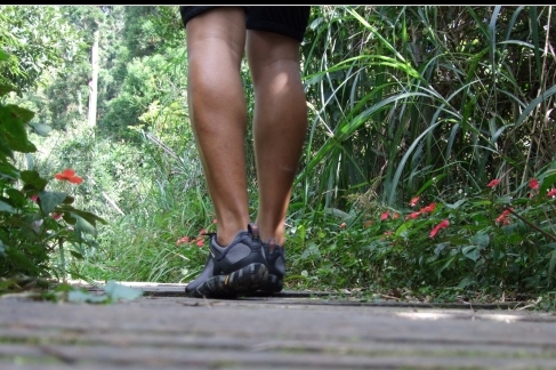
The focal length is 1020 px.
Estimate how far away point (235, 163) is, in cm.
176.5
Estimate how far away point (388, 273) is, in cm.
215.4
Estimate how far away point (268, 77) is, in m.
1.944
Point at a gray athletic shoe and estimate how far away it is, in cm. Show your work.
Location: (232, 267)
Edge pixels: (192, 296), (262, 243)
Size in the image = sqrt((262 - 192)^2 + (296 - 243)^2) = 88 px
Real size ≈ 14.7 cm
Depth = focal length * real size / size in the image = 1020 * 14.7 / 88 = 170.4 cm
